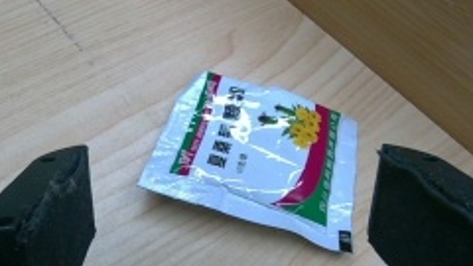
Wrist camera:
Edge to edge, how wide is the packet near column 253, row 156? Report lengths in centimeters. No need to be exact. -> about 8cm
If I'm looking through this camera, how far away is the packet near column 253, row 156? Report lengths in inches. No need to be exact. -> about 7in
